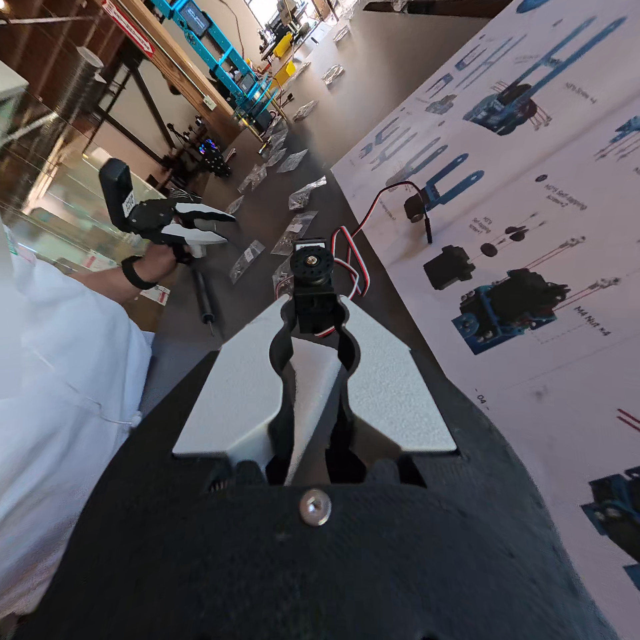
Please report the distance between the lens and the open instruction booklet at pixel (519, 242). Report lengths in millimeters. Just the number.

139

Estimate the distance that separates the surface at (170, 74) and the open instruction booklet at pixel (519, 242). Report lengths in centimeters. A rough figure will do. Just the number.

421

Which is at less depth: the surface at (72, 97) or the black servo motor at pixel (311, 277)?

black servo motor at pixel (311, 277)

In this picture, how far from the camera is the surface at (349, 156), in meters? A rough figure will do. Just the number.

0.31

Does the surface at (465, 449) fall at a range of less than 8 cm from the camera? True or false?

True

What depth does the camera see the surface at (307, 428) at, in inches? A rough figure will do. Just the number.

6

